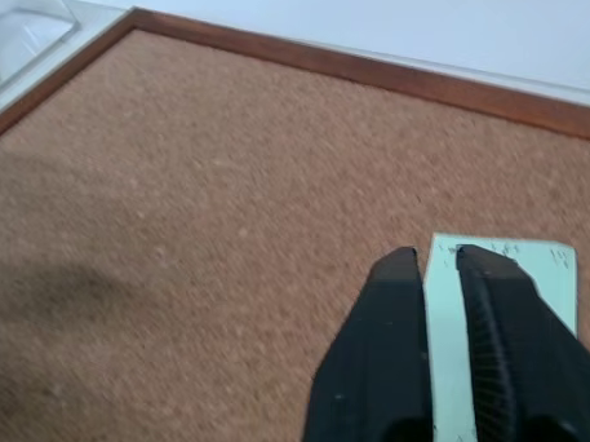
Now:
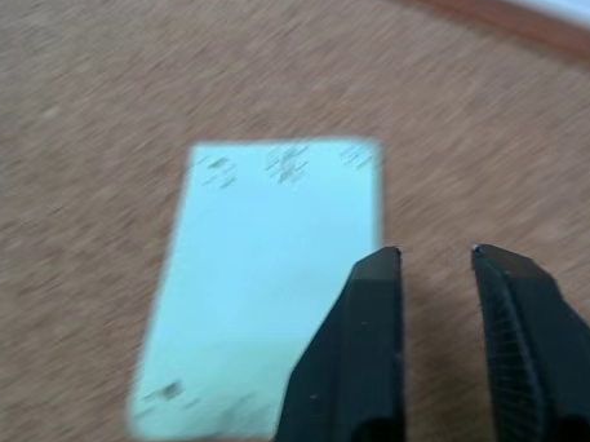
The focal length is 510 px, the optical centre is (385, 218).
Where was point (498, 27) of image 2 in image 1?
[565, 128]
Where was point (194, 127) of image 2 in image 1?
[347, 232]
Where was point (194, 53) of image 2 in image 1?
[336, 175]
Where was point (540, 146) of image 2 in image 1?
out of view
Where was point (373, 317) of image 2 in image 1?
on the gripper
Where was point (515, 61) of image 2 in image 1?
[582, 154]
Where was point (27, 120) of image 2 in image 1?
[230, 238]
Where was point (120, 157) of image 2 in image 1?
[300, 260]
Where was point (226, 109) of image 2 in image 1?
[368, 216]
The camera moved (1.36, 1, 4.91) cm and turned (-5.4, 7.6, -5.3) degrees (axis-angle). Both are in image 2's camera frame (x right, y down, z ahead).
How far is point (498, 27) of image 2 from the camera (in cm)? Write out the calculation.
In image 1: (565, 128)
Lens distortion: small
Without the rotation = (565, 128) rotated by (5.4, -7.6, 5.3) degrees = (504, 96)
Disparity in y = 96 - 27 = 69 px
Pixels from centre = 96 - 218 = -122 px
Depth = (focal length * move down - pixels from centre * move ahead) / disparity = (510 * 1 - (-122) * 4.91) / 69 = (510 - (-599.02)) / 69 = 1109.02 / 69 = 16.1 cm
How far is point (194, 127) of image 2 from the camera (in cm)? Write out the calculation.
In image 1: (347, 232)
Lens distortion: small
Without the rotation = (347, 232) rotated by (5.4, -7.6, 5.3) degrees = (279, 177)
Disparity in x = 279 - 194 = 85 px
Pixels from centre = 279 - 385 = -106 px
Depth = (focal length * move right - pixels from centre * move ahead) / disparity = (510 * 1.36 - (-106) * 4.91) / 85 = (693.6 - (-520.46)) / 85 = 1214.06 / 85 = 14.3 cm
